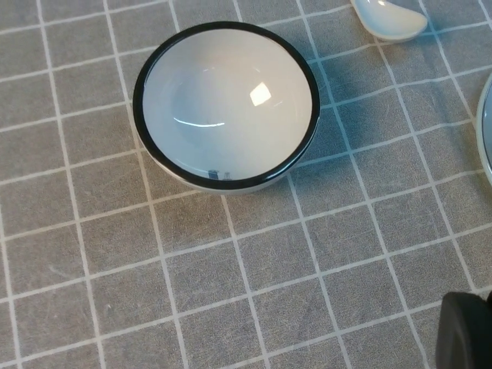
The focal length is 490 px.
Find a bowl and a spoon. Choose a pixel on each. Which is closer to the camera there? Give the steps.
Bowl: pixel (227, 103), depth ~ 33.4 cm
Spoon: pixel (395, 23), depth ~ 37.5 cm
Depths: 33.4 < 37.5
Closer to the camera: bowl
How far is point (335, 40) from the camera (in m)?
0.380
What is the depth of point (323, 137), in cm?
35.7
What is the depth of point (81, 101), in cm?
35.2
